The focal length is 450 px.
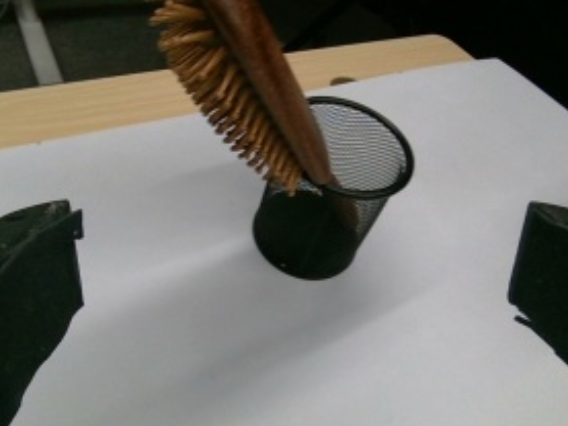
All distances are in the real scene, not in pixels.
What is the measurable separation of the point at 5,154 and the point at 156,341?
7.69 inches

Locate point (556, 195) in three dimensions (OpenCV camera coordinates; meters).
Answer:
(0.276, -0.018, 0.460)

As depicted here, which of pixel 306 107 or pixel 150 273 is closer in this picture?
pixel 306 107

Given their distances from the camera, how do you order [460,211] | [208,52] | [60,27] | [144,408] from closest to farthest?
[208,52] < [144,408] < [460,211] < [60,27]

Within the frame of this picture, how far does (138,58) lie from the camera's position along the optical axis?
1515 mm

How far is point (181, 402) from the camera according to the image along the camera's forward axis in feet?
0.828

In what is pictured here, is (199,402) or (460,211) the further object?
(460,211)

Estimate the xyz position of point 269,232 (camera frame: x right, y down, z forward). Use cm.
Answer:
(-1.1, 1.4, 31.5)

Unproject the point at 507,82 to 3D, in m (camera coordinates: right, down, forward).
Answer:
(0.289, -0.169, 0.587)

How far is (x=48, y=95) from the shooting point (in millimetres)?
415

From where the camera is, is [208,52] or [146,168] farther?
[146,168]

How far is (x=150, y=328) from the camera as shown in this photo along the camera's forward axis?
0.275m

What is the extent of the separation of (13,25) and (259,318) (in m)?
1.624

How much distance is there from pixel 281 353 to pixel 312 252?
2.70 inches

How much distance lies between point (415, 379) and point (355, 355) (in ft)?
0.138

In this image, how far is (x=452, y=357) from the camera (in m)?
0.313

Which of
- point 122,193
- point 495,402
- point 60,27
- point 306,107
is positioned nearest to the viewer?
point 306,107

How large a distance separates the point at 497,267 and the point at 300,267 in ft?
0.581

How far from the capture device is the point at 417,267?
1.171ft

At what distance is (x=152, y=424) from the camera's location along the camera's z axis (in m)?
0.242

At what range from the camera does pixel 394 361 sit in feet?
0.987

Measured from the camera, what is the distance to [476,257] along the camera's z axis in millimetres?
380

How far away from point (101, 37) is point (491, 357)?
1.619 meters
